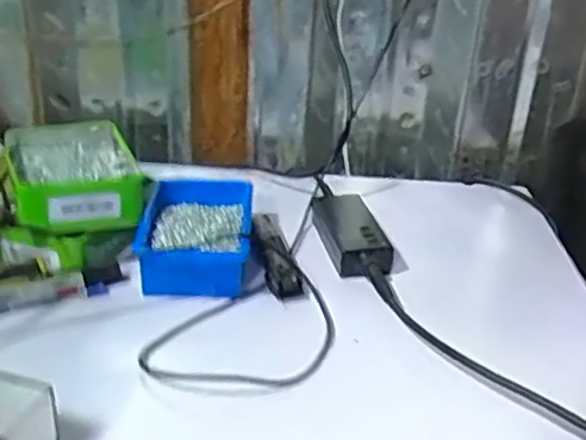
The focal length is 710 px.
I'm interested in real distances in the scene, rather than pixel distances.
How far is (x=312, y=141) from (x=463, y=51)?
230 mm

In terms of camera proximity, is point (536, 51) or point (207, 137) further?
point (207, 137)

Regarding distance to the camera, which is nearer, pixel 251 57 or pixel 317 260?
pixel 317 260

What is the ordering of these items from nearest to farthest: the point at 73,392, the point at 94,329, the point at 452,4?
the point at 73,392 → the point at 94,329 → the point at 452,4

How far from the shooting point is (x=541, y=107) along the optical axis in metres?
0.905

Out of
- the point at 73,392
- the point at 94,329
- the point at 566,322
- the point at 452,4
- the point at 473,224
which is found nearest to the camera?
the point at 73,392

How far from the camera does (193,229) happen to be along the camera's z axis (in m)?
0.644

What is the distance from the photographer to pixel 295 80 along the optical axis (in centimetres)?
104.0

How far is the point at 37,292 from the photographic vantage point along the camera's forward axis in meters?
0.602

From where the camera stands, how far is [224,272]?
60.9cm

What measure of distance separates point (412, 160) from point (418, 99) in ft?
0.275

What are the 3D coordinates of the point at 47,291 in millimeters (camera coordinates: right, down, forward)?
(-209, 61, 605)

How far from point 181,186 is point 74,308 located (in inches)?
6.83

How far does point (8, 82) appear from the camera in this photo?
35.16 inches

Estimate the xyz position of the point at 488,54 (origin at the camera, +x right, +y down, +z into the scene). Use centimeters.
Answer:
(23.4, -19.8, 84.6)

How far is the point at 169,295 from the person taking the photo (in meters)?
0.626

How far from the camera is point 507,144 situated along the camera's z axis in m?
0.933

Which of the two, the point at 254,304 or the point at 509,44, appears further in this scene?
the point at 509,44

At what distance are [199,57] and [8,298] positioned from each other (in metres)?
0.384

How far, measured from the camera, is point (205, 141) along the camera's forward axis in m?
0.950

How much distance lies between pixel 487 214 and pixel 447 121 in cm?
19.5

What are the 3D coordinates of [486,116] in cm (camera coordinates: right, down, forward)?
(25.2, -13.5, 92.5)

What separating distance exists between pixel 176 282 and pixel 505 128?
0.531m
